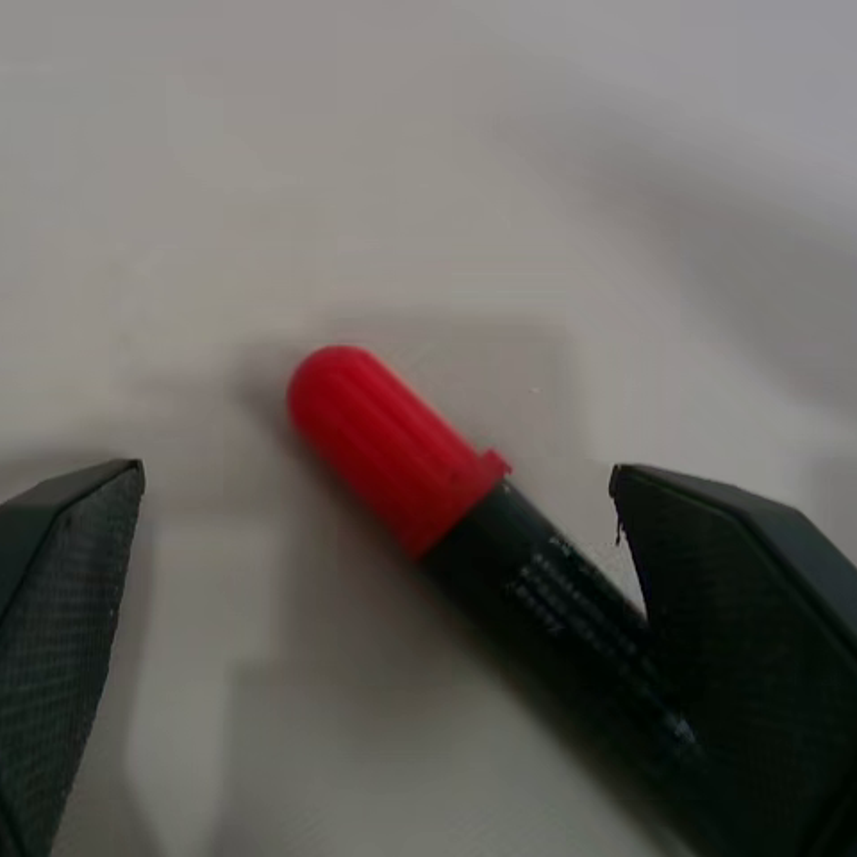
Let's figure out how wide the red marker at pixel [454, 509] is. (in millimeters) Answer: approx. 17 mm
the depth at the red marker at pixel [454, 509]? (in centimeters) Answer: approx. 9.5 cm
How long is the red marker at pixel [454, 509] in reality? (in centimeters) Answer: approx. 7.5 cm
